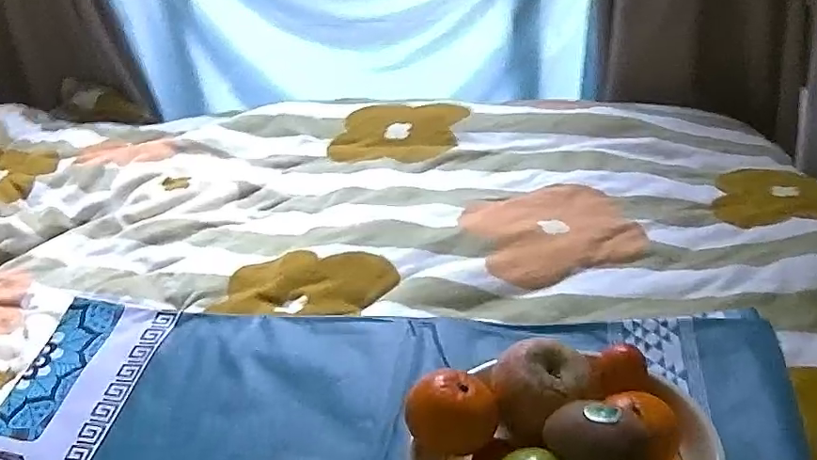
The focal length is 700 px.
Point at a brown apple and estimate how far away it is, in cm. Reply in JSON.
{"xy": [541, 372], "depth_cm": 45.2}
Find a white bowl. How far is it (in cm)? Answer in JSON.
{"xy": [702, 452], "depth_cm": 44.3}
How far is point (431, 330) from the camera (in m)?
0.597
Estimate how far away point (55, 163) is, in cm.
129.3
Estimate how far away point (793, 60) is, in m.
1.418
